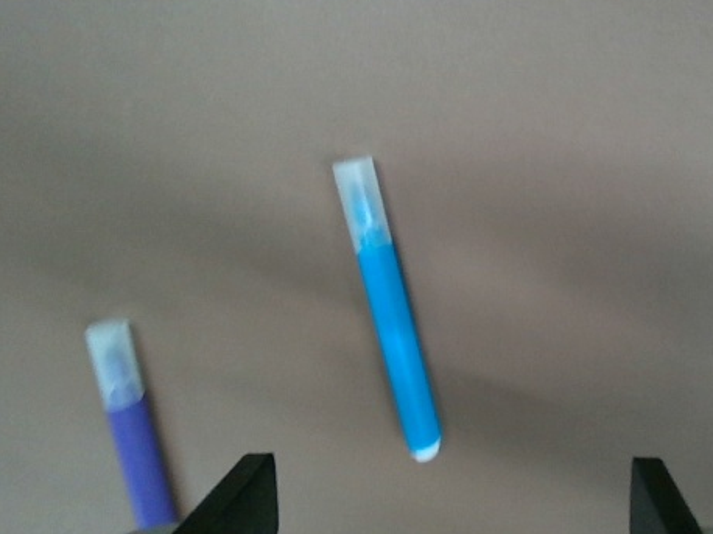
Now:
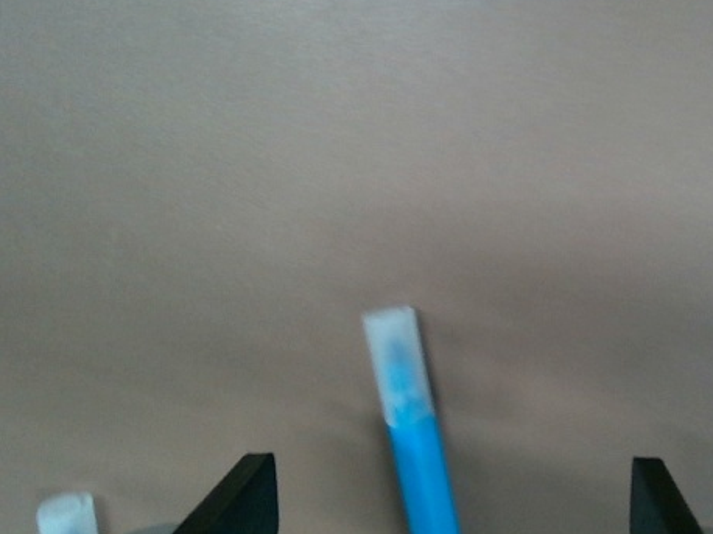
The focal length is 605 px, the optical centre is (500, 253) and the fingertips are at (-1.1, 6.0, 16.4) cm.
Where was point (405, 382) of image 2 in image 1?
[368, 215]
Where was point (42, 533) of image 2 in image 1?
[92, 347]
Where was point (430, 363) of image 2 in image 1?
[387, 202]
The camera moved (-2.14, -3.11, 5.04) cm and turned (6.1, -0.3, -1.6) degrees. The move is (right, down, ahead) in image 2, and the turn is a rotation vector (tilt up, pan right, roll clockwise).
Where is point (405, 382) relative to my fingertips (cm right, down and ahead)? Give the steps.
In image 1: (368, 215)
Lens distortion: small
Corrected for the turn = (368, 215) rotated by (-6.1, 0.3, 1.6) degrees = (372, 276)
Disparity in y = 276 - 382 = -106 px
Pixels from centre = 276 - 253 = 23 px
Depth = (focal length × move down - pixels from centre × move ahead) / disparity = (605 × (-3.11) - 23 × 5.04) / (-106) = (-1881.55 - 115.92) / (-106) = -1997.47 / (-106) = 18.8 cm
Right of the camera = (x - centre x) × depth / focal length = (405 - 500) × 18.8 / 605 = -3.0 cm
Down from the camera = (y - centre y) × depth / focal length = (382 - 253) × 18.8 / 605 = 4.0 cm
Offset = (right, down, depth) - fingertips = (-3.0, 4.0, 18.8) - (-1.1, 6.0, 16.4) = (-1.9, -2.0, 2.4) cm
Would the fingertips close on that exact spot? no
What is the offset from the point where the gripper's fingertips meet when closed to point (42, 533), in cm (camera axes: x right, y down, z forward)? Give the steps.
In image 1: (92, 347)
Lens distortion: small
Corrected for the turn = (92, 347) rotated by (-6.1, 0.3, 1.6) degrees = (84, 402)
Disparity in y = 402 - 533 = -131 px
Pixels from centre = 402 - 253 = 149 px
Depth = (focal length × move down - pixels from centre × move ahead) / disparity = (605 × (-3.11) - 149 × 5.04) / (-131) = (-1881.55 - 750.96) / (-131) = -2632.51 / (-131) = 20.1 cm
Right of the camera ≈ -15.4 cm
Down from the camera ≈ 9.4 cm
Offset = (right, down, depth) - fingertips = (-15.4, 9.4, 20.1) - (-1.1, 6.0, 16.4) = (-14.3, 3.4, 3.7) cm
Would the fingertips close on that exact spot? no
